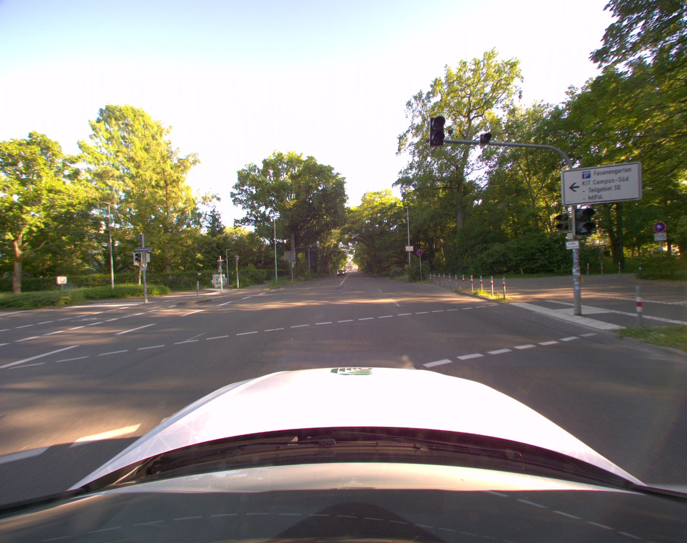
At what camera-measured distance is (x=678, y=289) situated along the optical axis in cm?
1073

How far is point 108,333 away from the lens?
8.24 metres

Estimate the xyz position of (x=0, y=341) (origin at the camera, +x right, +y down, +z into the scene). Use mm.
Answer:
(-10893, 2213, 8039)

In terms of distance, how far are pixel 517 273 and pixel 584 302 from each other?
17416 mm

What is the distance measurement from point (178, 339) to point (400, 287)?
53.1ft

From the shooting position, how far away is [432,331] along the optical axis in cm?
619

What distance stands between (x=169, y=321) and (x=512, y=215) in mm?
34010

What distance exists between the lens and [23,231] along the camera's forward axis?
77.9ft

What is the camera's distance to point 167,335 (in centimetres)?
734

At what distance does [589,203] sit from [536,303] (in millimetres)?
4006

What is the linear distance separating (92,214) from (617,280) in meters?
40.9

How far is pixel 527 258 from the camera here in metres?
23.5

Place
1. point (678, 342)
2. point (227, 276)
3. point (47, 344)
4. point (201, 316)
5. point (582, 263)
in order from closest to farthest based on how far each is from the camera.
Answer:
point (678, 342) < point (47, 344) < point (201, 316) < point (582, 263) < point (227, 276)

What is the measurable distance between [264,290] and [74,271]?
24.6m

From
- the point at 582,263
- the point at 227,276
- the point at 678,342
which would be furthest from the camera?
the point at 227,276

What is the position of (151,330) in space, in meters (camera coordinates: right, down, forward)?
(-6.39, 1.94, 8.36)

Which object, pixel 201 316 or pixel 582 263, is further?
pixel 582 263

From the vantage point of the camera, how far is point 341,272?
222ft

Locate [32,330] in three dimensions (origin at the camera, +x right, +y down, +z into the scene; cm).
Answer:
(-1176, 221, 956)

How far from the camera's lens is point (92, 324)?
10.2 m

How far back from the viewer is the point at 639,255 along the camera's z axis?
15.8 m

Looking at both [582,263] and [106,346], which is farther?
[582,263]

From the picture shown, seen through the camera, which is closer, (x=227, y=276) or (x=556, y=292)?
(x=556, y=292)
